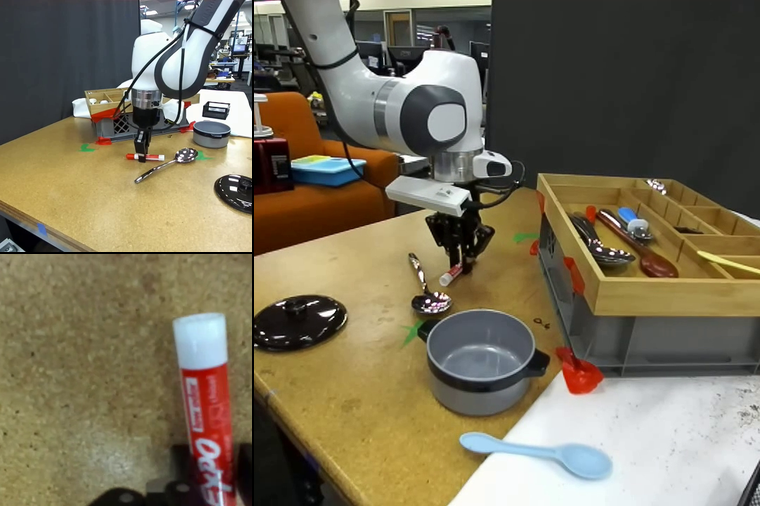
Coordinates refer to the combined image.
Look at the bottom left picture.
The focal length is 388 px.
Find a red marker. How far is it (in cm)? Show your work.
Position in the image: (205, 407)
Edges: (188, 434), (231, 431)
Size in pixels = sqrt((231 - 188)^2 + (434 - 431)^2) = 43 px
Actual size: about 1.7 cm
Depth = focal length * actual size / size in pixels = 388 * 1.7 / 43 = 15.3 cm
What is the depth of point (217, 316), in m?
0.136
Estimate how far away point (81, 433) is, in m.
0.169
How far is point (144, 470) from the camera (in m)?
0.176
